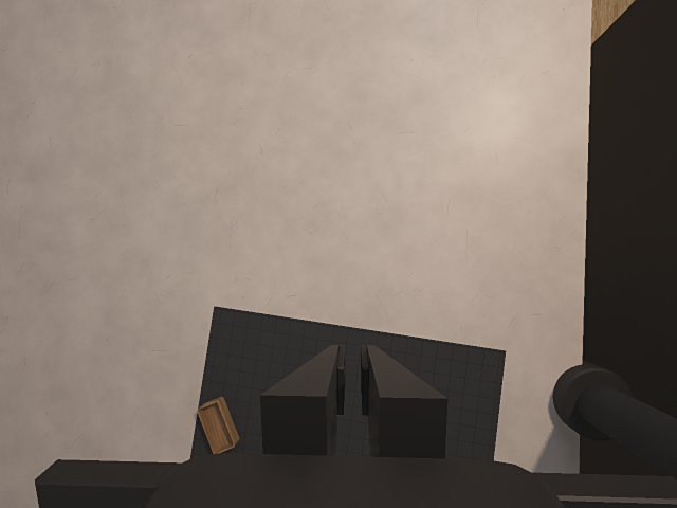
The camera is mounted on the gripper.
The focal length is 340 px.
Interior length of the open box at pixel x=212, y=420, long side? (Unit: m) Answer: 0.063
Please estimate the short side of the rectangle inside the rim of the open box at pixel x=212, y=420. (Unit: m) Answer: 0.029
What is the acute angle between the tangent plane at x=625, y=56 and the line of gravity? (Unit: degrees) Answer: 0
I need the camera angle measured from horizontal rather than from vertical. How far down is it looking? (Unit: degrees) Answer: 84
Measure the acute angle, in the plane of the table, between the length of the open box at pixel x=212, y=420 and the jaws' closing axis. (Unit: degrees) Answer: 66
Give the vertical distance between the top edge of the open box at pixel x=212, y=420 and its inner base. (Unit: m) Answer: 0.015
